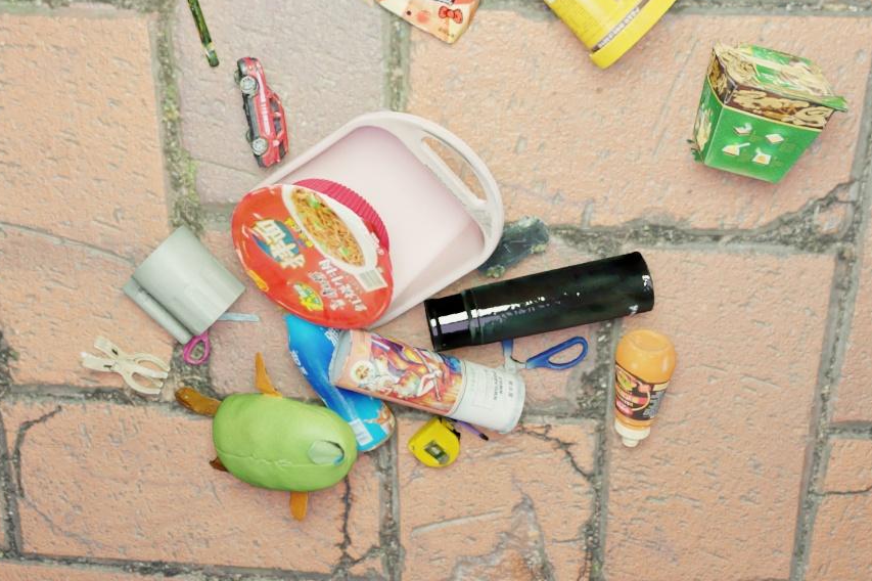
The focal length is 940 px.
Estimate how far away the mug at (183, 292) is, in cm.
107.8
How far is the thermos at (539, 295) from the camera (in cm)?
104.0
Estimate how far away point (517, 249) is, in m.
1.031
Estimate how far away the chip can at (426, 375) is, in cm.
106.2
